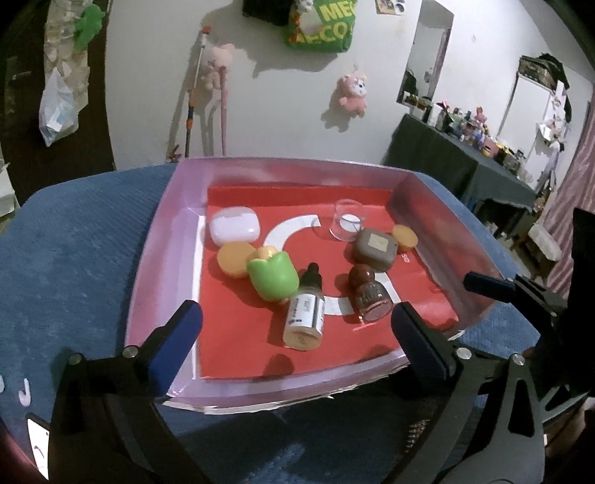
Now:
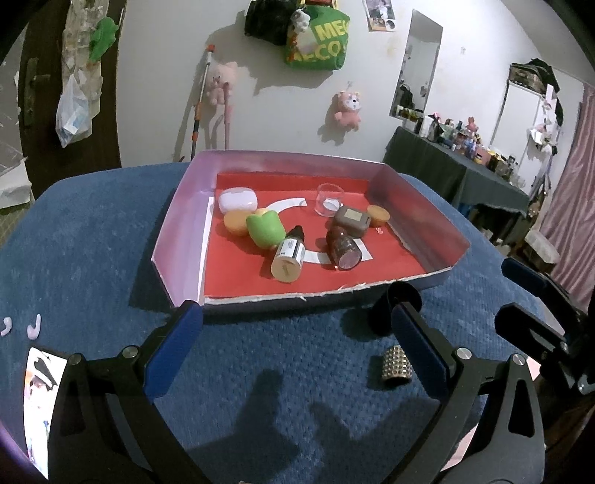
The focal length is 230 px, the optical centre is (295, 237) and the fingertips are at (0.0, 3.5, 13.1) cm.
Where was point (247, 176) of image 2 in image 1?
[247, 189]
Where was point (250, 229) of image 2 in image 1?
[253, 278]
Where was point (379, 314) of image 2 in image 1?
[409, 384]
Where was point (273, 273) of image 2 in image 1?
[286, 341]
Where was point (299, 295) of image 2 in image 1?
[322, 382]
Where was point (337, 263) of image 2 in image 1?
[363, 314]
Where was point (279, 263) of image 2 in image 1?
[294, 334]
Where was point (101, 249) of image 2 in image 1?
[76, 295]
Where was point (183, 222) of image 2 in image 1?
[168, 253]
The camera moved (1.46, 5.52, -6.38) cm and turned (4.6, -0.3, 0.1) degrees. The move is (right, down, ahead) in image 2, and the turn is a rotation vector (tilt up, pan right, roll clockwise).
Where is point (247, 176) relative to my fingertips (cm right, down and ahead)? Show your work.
In image 1: (247, 189)
Lens distortion: small
With the camera's turn undone = (247, 189) rotated by (-4.6, 0.3, -0.1) degrees = (249, 208)
Parallax in y = 208 − 176 = 32 px
Pixels from centre = 208 − 237 = -29 px
Depth = (focal length × move down − pixels from centre × move ahead) / parallax = (230 × 5.52 − (-29) × (-6.38)) / 32 = (1269.6 − 185.02) / 32 = 1084.58 / 32 = 33.9 cm
Right of the camera ≈ -7.2 cm
Down from the camera ≈ -9.3 cm
Offset = (right, down, depth) − fingertips = (-7.2, -9.3, 33.9) − (0.0, 3.5, 13.1) = (-7.2, -12.8, 20.8) cm
Would closing now pinch that exact spot? no
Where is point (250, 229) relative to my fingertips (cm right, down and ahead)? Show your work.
In image 1: (253, 278)
Lens distortion: small
With the camera's turn undone = (253, 278) rotated by (-4.6, 0.3, -0.1) degrees = (254, 297)
Parallax in y = 297 − 229 = 68 px
Pixels from centre = 297 − 237 = 60 px
Depth = (focal length × move down − pixels from centre × move ahead) / parallax = (230 × 5.52 − 60 × (-6.38)) / 68 = (1269.6 − (-382.8)) / 68 = 1652.4 / 68 = 24.3 cm
Right of the camera = (x − centre x) × depth / focal length = (250 − 295) × 24.3 / 230 = -4.8 cm
Down from the camera = (y − centre y) × depth / focal length = (229 − 237) × 24.3 / 230 = -0.8 cm
Offset = (right, down, depth) − fingertips = (-4.8, -0.8, 24.3) − (0.0, 3.5, 13.1) = (-4.8, -4.3, 11.2) cm
Would closing now pinch that exact spot? no
